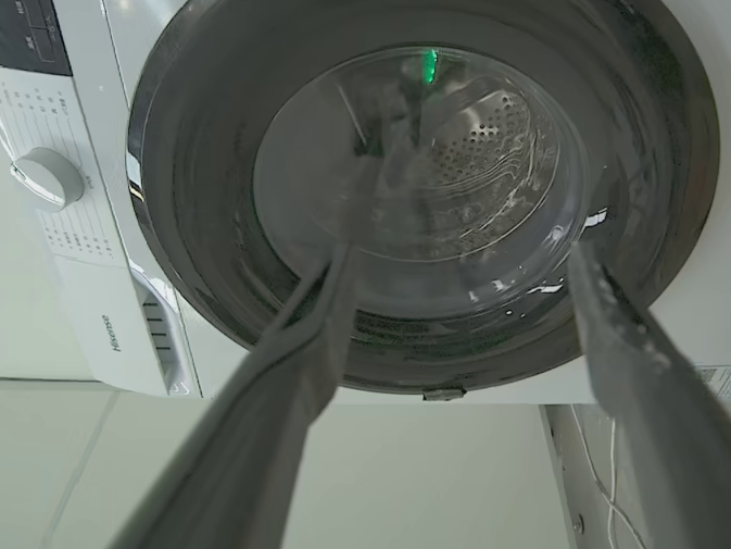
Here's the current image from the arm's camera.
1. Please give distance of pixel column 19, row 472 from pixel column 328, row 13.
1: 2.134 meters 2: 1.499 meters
2
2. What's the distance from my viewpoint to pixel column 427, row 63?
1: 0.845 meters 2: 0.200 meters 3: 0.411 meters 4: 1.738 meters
3
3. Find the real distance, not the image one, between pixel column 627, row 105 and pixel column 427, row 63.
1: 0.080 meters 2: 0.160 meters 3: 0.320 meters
2
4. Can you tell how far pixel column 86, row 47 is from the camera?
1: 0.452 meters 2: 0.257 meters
1
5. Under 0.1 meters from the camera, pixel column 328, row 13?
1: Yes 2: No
2
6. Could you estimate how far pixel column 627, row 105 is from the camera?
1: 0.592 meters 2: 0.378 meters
2
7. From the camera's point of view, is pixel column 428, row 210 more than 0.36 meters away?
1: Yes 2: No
1
